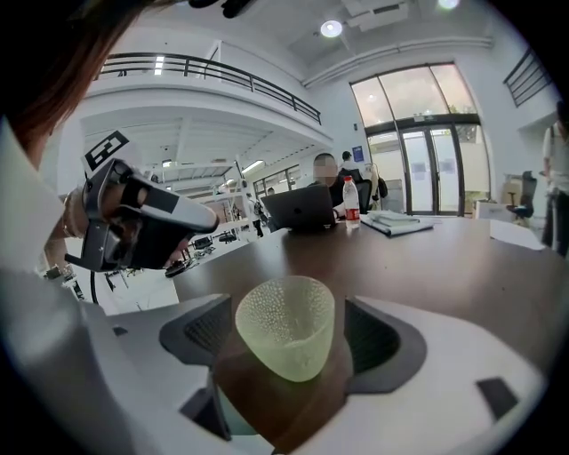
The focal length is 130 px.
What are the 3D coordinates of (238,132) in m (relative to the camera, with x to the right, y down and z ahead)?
(-1.039, -2.162, 2.491)

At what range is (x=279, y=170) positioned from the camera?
5.112 metres

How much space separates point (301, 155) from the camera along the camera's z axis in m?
4.344

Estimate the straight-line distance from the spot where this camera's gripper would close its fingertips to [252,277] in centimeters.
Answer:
24.0

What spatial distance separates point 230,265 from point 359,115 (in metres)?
4.692

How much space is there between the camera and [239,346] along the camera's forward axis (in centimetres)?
15.5

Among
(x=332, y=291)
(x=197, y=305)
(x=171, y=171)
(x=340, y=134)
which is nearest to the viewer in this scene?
(x=197, y=305)

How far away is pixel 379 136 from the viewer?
2.856 m

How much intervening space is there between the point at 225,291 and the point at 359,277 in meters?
0.291

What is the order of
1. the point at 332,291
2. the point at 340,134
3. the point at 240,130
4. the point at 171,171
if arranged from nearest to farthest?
the point at 332,291
the point at 171,171
the point at 240,130
the point at 340,134

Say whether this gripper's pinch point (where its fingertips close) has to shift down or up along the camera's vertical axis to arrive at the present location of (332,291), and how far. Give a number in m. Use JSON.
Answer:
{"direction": "down", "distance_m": 0.057}

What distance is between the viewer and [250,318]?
0.336 feet

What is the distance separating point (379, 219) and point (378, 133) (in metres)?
4.160

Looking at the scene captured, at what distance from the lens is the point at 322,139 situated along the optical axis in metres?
3.220

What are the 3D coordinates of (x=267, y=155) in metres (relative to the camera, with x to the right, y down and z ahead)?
(-0.632, -2.530, 4.170)

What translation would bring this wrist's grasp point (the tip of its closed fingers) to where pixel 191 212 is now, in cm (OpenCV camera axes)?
(-8.5, -7.1, 0.9)

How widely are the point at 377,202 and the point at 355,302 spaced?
147.96 inches

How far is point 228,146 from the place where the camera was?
291.8 cm

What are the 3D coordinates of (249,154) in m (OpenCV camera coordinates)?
(-1.109, -2.332, 3.688)

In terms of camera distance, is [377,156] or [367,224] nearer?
[367,224]

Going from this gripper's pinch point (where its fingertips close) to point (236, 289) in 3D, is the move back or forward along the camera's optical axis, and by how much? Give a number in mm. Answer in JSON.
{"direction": "forward", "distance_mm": 179}

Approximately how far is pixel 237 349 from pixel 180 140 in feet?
9.947

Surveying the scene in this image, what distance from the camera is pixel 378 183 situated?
277.1cm

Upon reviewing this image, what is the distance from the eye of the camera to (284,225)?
0.697 m

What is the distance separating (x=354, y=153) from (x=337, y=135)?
2.538ft

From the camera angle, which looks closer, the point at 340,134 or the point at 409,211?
the point at 409,211

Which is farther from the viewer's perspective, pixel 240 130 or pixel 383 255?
pixel 240 130
